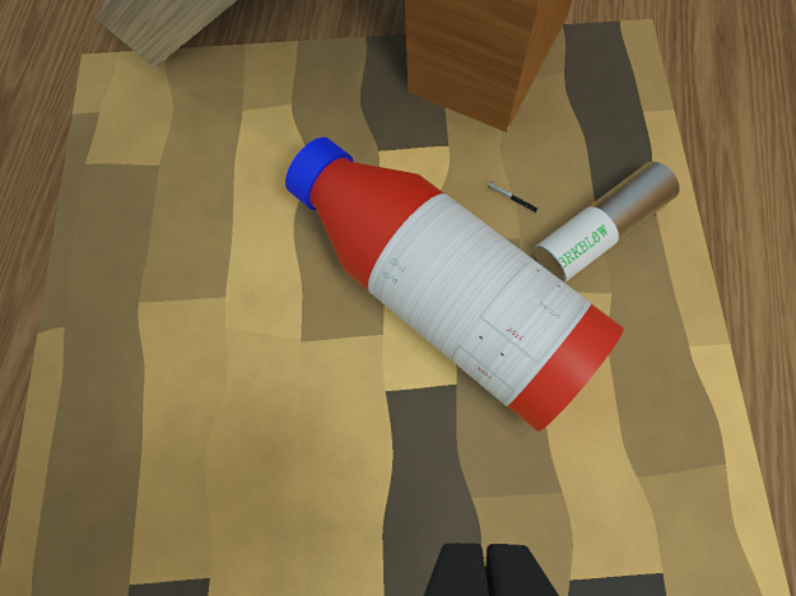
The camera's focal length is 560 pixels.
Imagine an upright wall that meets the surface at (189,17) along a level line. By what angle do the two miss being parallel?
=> 0 degrees
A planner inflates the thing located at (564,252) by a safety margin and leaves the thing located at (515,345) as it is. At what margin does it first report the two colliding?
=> 1.1 centimetres
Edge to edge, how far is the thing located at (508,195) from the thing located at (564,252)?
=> 1.6 centimetres
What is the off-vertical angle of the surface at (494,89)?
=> 0 degrees
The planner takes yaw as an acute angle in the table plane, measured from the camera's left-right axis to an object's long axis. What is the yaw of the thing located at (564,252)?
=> 37 degrees
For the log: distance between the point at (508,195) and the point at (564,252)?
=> 4.5 centimetres
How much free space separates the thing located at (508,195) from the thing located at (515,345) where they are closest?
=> 3.3 centimetres
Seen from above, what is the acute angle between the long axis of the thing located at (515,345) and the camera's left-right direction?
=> 41 degrees
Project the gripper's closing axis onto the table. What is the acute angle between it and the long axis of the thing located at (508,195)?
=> 31 degrees
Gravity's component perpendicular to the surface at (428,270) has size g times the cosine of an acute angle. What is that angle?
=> 24 degrees
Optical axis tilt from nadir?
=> 18 degrees
